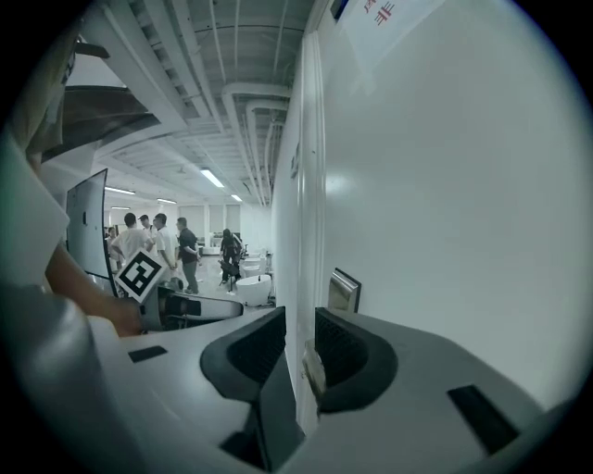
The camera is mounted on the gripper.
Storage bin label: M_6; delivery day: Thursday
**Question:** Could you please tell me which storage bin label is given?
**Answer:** The storage bin label is M_6.

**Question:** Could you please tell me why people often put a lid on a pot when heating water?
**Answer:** A lid keeps heat in, so the water boils sooner.

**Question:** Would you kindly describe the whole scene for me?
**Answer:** The view is a round, wide-angle image with a gripper in the foreground and a plain white surface on the right. On the left, someone's arm is close to the camera near a black-and-white square marker. Farther back, several people stand in a bright indoor space with pipes and lights along the ceiling.

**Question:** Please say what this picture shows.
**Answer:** A gripper with dark jaws is held up near a white wall or panel, with a group of people standing in a bright room beyond.

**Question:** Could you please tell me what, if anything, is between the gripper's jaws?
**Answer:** A small tan object by a white edge

**Question:** Distance of the spot @ (x=345, y=292) from the lens? I need it in centimetres. Round it. Number only.
**Answer:** 18

